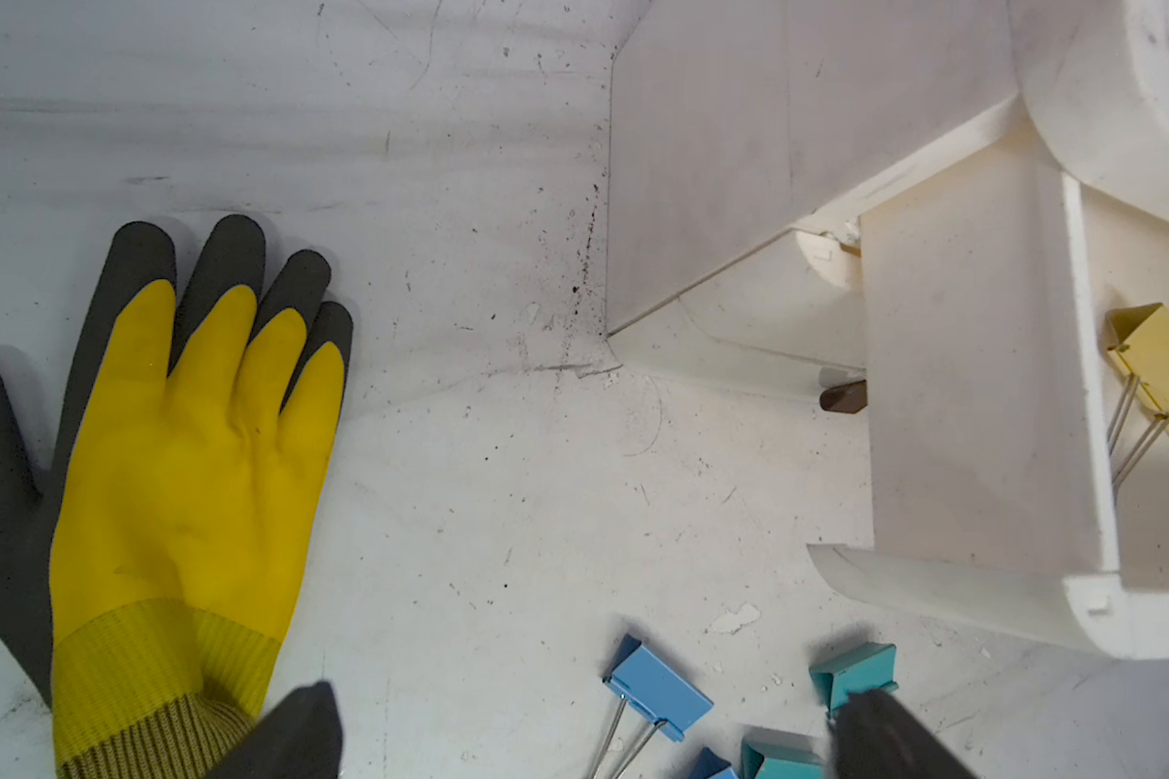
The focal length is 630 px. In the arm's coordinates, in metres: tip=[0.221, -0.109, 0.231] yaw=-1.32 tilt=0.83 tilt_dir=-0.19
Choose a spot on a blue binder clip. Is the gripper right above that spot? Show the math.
Blue binder clip: at (646, 685)
Where the gripper would land: (397, 606)
Gap right in the picture ≈ 0.119 m
Gap up in the picture ≈ -0.038 m
Picture right, in the arm's axes = (cos(yaw), sin(yaw)) = (cos(-1.32), sin(-1.32)) = (0.248, -0.969)
Picture up, in the arm's axes = (-sin(yaw), cos(yaw)) = (0.969, 0.248)
Move = gap right × picture right + gap up × picture up = 0.119 × (0.248, -0.969) + (-0.038) × (0.969, 0.248) = (-0.007, -0.125) m
Goal = tip + move = (0.221, -0.109) + (-0.007, -0.125) = (0.214, -0.234) m
Length of the move = √((-0.007)² + (-0.125)²) = 0.125 m
Lined up (within 0.02 m)? 0.125 ≥ 0.02, so no
